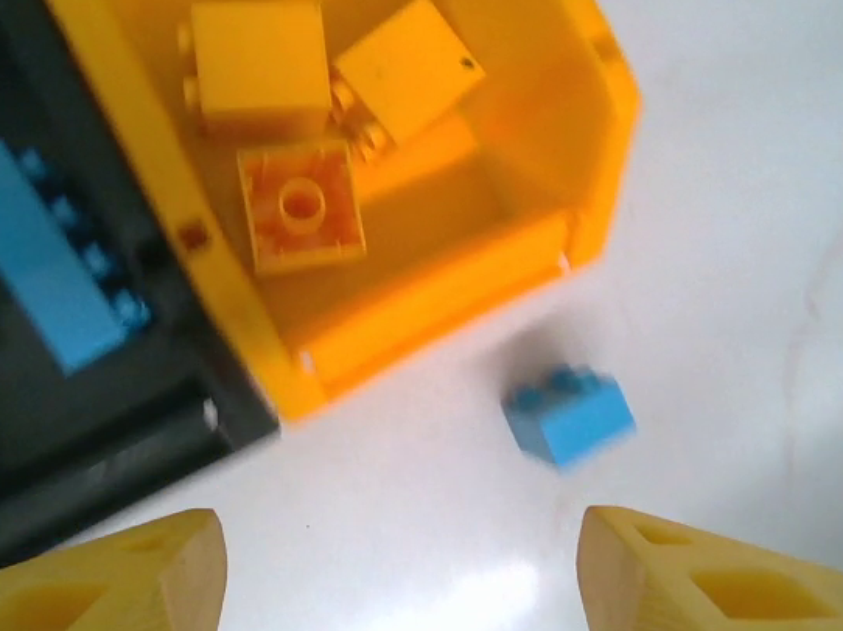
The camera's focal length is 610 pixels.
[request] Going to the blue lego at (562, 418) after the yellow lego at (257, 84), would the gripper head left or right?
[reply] right
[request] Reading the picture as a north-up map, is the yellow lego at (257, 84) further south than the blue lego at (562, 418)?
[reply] no
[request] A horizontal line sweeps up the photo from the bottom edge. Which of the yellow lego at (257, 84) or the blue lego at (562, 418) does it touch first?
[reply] the blue lego
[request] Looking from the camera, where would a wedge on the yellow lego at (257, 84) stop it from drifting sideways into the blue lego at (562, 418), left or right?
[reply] right
